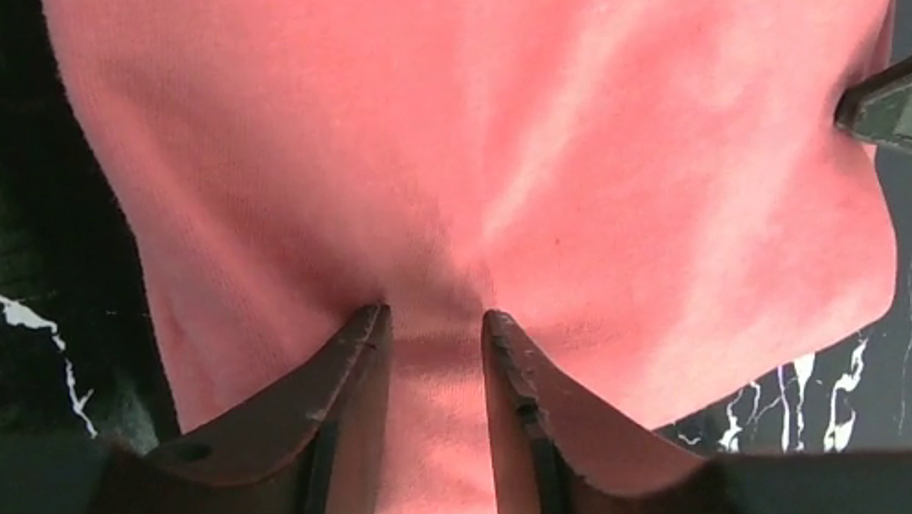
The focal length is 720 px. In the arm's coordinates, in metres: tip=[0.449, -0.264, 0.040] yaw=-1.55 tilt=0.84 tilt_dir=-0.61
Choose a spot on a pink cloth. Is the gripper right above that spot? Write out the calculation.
Pink cloth: pixel (441, 54)
Going straight down, the gripper lands at: (409, 320)
Error right in the image ≈ 0.007 m
Error up in the image ≈ 0.057 m
Image right, in the arm's axes = (cos(yaw), sin(yaw)) = (cos(-1.55), sin(-1.55)) = (0.021, -1.000)
Image up, in the arm's axes = (-sin(yaw), cos(yaw)) = (1.000, 0.021)
Move = error right × image right + error up × image up = 0.007 × (0.021, -1.000) + 0.057 × (1.000, 0.021) = (0.057, -0.006) m
Target = tip + move = (0.449, -0.264) + (0.057, -0.006) = (0.506, -0.270) m
Distance to move = √(0.057² + (-0.006)²) = 0.057 m
Lined up (within 0.02 m)? 0.057 ≥ 0.02, so no
